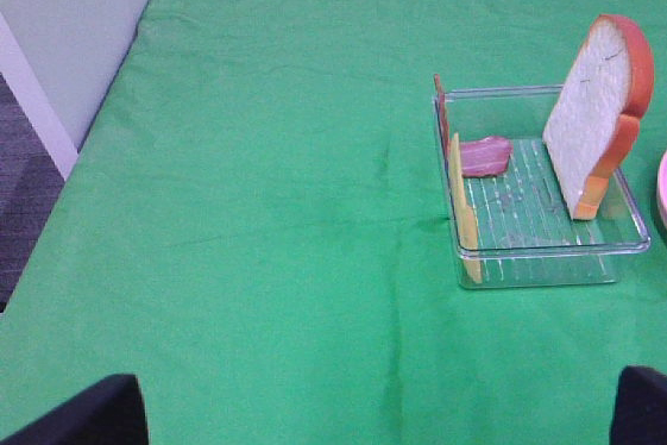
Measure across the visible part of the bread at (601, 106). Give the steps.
True size ≈ 13.6 cm
Opposite edges: (562, 195), (637, 26)
Apparent size = √((637 - 562)² + (195 - 26)²) = 185 px
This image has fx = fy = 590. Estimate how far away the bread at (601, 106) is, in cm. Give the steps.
Depth = focal length · true size / apparent size = 590 · 13.6 / 185 = 43.4 cm
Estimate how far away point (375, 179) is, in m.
0.519
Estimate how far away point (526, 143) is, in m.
0.544
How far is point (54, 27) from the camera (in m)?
0.527
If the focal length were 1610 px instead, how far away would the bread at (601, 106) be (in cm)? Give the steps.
Depth = focal length · true size / apparent size = 1610 · 13.6 / 185 = 118.4 cm
